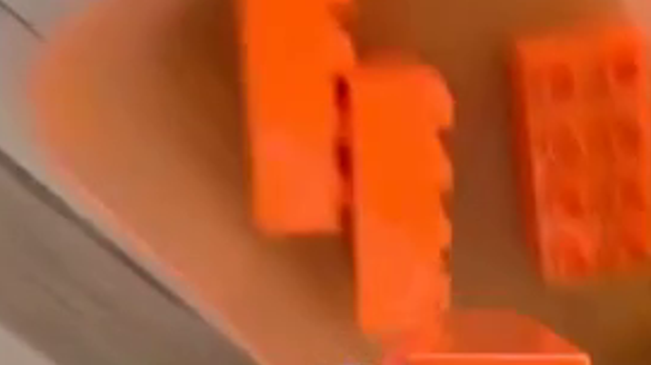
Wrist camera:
[request] How far back from the lens is pixel (594,114)?
A) 37.0 centimetres B) 70.4 centimetres C) 134.0 centimetres D) 19.4 centimetres
[reply] D
[request] What is the distance between the camera and pixel (524,186)?
A) 21.5 centimetres B) 80.3 centimetres C) 155.0 centimetres D) 41.6 centimetres
[reply] A
[request] How far does pixel (419,39) lie from the point of view of this shot?
A) 12.0 centimetres B) 21.0 centimetres
[reply] B
